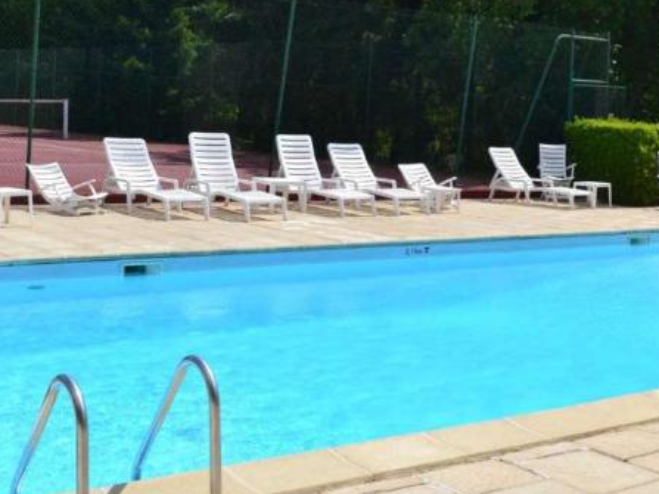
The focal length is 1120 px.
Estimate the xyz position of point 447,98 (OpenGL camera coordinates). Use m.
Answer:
(1.85, 2.33, -17.31)

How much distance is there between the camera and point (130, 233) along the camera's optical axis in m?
11.3

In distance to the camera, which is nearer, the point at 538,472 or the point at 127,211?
the point at 538,472

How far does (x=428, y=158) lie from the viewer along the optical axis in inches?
686

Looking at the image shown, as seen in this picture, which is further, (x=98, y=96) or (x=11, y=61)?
(x=11, y=61)

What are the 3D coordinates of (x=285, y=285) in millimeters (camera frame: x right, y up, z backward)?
(-396, -344, -10256)

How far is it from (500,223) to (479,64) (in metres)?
4.59

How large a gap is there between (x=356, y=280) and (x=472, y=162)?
735 centimetres

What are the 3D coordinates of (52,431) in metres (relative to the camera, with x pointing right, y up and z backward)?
(-1.41, -0.94, -5.88)

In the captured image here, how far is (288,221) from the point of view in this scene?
12785 millimetres

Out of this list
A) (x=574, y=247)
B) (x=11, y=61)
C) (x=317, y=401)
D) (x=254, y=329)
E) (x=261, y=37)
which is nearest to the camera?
(x=317, y=401)

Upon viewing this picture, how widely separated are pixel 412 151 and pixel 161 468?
1229cm

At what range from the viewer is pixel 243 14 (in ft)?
51.4

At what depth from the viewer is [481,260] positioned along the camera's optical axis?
12.0 metres

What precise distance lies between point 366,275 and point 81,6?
7.19 meters

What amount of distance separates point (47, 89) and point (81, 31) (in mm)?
2637

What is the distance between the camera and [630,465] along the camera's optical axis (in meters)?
4.48

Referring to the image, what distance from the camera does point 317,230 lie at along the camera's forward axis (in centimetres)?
1207

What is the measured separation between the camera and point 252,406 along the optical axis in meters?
6.59

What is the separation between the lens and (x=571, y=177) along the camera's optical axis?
16865 millimetres

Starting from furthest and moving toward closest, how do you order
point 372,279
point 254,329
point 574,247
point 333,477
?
point 574,247, point 372,279, point 254,329, point 333,477

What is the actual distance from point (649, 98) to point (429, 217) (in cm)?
1089

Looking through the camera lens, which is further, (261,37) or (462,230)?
(261,37)
